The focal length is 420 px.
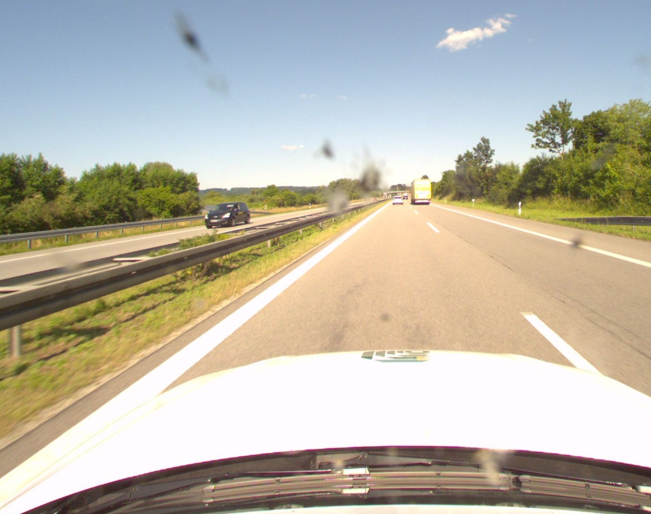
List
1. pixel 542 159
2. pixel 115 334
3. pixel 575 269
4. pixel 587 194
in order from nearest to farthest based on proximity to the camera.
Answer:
pixel 115 334, pixel 575 269, pixel 587 194, pixel 542 159

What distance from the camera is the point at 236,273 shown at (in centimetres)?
886

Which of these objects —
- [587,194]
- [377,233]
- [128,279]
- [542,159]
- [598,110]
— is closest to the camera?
[128,279]

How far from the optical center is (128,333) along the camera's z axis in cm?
527

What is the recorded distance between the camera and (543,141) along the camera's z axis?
31.0m

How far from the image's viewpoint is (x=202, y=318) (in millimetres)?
5952

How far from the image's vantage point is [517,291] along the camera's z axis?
20.7 ft

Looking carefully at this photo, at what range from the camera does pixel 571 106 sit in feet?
96.9

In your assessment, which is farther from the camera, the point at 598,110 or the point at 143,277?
the point at 598,110

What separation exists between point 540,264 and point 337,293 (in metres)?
4.78

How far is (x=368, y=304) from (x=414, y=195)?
58716mm

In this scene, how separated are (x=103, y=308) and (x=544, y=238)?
12.4 meters

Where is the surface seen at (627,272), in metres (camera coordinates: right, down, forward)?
(5.68, 0.34, 7.19)

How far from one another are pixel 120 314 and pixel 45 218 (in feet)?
101

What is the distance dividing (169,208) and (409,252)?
41.9m

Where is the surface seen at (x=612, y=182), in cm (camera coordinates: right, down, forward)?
(1693, -419, 2196)

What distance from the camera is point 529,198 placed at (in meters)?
35.6

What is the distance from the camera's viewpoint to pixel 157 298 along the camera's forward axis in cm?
699

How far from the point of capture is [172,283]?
8.40m

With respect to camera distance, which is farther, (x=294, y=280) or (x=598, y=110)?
(x=598, y=110)

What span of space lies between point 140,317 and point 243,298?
4.62 feet

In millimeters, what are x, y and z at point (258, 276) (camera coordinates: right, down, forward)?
(-1197, 315, 8423)

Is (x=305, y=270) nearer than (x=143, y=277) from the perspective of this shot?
No
